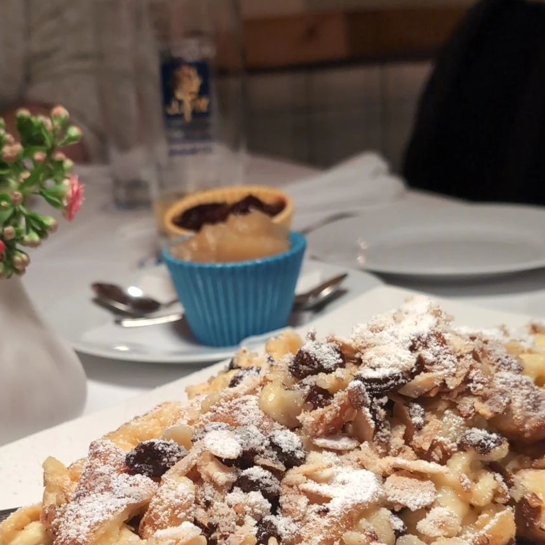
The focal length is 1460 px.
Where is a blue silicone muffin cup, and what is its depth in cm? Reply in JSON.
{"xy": [238, 293], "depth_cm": 78.7}
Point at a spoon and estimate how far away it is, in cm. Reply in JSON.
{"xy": [298, 301], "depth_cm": 84.7}
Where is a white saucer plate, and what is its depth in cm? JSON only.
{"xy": [169, 335], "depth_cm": 83.0}
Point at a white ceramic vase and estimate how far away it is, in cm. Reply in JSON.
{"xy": [4, 369], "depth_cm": 70.0}
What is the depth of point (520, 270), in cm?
86.3
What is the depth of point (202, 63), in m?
1.019
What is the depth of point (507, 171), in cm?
125.7
